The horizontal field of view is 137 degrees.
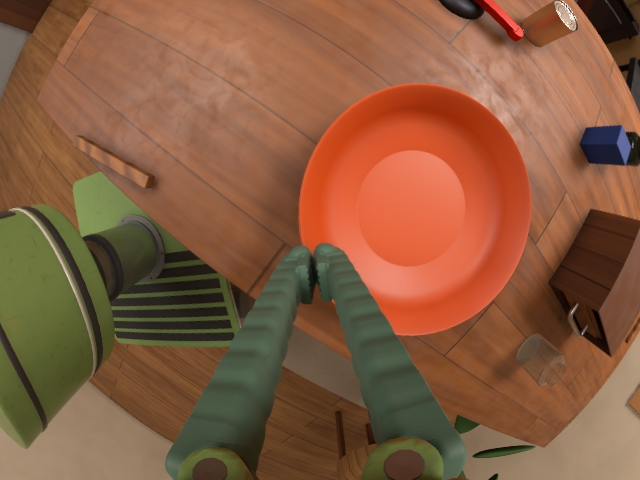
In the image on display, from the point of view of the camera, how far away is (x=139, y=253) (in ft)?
1.80

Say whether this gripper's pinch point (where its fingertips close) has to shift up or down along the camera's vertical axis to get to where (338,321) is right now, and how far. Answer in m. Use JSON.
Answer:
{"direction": "down", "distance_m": 0.088}

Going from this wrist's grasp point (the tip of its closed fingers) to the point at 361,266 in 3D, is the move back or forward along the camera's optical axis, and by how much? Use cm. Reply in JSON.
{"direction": "forward", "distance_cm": 9.1}

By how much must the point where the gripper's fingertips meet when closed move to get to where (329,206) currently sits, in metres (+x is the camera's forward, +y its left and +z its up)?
(0.069, -0.015, 0.063)

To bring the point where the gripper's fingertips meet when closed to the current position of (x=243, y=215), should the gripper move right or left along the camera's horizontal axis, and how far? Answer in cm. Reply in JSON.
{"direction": "left", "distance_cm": 9.1}

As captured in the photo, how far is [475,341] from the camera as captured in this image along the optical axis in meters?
0.38

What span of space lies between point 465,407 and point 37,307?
2.416 feet

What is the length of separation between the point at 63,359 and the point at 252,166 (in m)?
0.37

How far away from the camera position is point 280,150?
0.31m

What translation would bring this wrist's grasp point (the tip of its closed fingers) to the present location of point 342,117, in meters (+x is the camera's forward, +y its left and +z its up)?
(0.001, -0.026, 0.140)

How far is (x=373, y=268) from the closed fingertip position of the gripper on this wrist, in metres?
0.12

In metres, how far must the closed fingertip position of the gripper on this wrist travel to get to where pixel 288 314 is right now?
0.08

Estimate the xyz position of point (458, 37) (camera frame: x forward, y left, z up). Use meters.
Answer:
(0.267, -0.196, 0.286)

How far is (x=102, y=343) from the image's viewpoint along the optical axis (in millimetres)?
312

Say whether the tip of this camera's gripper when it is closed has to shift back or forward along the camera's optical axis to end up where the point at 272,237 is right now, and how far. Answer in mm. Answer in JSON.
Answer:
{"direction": "forward", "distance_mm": 99}

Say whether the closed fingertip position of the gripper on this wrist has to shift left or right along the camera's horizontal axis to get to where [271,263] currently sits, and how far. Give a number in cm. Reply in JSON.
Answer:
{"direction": "left", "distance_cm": 5.8}

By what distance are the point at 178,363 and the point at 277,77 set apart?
162.8 cm

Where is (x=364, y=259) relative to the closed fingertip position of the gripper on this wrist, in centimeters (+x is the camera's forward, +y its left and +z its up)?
(9.3, -5.9, 0.1)

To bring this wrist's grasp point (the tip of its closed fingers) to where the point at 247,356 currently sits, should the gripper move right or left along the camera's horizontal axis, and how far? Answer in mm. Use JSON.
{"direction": "left", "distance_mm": 24}

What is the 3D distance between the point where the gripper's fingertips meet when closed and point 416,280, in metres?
0.17
